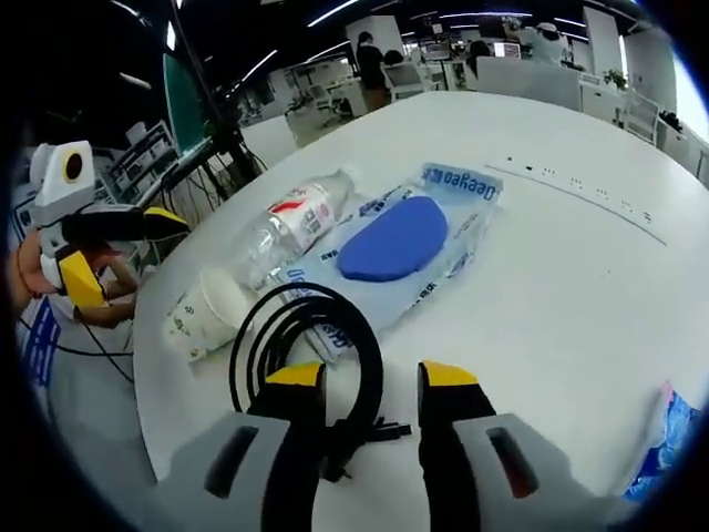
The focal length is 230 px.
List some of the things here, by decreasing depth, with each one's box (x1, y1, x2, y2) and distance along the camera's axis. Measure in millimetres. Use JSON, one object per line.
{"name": "white office chair", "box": [308, 85, 332, 112], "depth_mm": 3809}
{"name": "white office chair", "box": [382, 62, 438, 102], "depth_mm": 2003}
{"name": "clear plastic bottle", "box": [232, 170, 354, 293], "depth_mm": 203}
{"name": "clear plastic packaging bag", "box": [278, 163, 503, 362], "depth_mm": 202}
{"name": "blue oval object", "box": [337, 196, 449, 283], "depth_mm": 197}
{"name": "coiled black cable", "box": [228, 282, 384, 481], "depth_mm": 151}
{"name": "white paper cup", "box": [164, 267, 250, 361], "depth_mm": 146}

